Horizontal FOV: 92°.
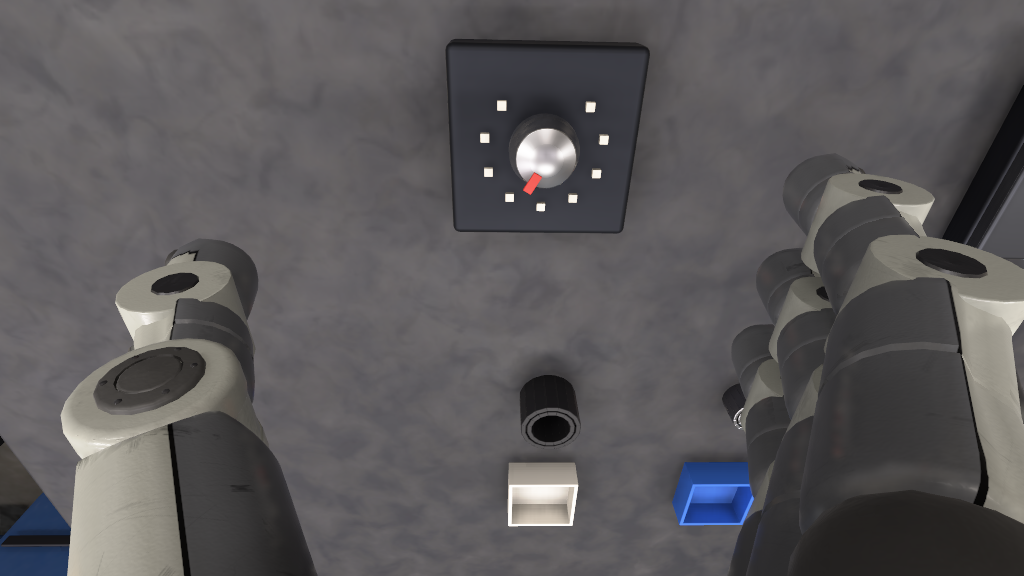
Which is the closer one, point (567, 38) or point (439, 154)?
point (567, 38)

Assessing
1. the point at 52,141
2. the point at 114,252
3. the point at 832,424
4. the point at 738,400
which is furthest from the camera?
the point at 738,400

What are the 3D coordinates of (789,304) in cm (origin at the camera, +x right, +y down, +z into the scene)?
(7.6, 0.5, 13.5)

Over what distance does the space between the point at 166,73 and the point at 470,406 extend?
37.3cm

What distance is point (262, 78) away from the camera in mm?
339

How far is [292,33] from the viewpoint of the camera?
1.067 feet

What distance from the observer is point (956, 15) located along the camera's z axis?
327 mm

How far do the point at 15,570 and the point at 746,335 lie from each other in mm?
1555

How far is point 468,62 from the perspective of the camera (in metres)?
0.309

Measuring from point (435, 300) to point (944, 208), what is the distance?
429 millimetres

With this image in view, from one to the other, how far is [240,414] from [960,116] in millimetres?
489

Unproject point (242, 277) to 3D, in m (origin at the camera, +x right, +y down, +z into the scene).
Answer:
(-0.079, -0.003, 0.144)

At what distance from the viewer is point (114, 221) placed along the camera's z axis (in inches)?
15.48

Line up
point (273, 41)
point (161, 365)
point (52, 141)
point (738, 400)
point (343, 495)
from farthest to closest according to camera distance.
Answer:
point (343, 495) → point (738, 400) → point (52, 141) → point (273, 41) → point (161, 365)

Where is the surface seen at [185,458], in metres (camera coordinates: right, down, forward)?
(-0.052, 0.027, 0.078)

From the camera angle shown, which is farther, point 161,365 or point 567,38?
point 567,38

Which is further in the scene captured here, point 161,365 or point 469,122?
point 469,122

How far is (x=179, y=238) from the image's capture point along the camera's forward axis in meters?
0.402

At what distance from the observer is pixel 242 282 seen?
143mm

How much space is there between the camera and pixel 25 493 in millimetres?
1884

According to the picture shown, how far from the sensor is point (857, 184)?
0.118 m

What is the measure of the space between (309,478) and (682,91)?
0.547m

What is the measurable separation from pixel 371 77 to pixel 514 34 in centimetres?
10.2
